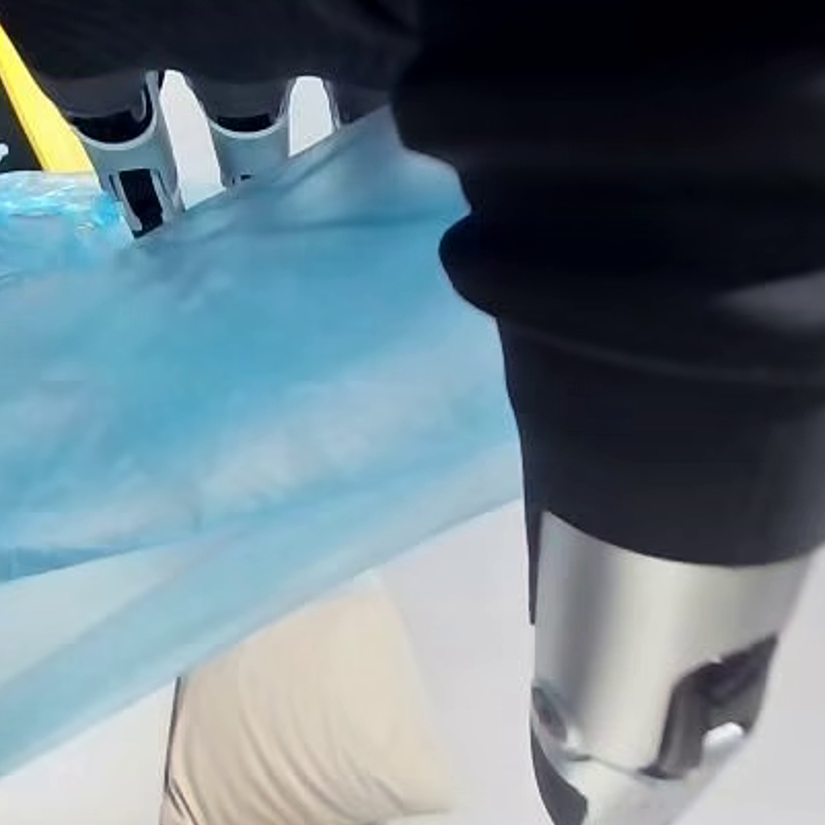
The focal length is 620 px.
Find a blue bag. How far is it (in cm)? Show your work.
Position in the image: (21, 503)
Edges: (20, 285), (177, 674)
Apparent size = √((177 − 20)² + (674 − 285)²) = 419 px
Real size ≈ 7.2 cm
Distance = focal length × real size / apparent size = 620 × 7.2 / 419 = 10.7 cm
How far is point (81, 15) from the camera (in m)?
0.079
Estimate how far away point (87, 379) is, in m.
0.104
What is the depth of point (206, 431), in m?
0.101
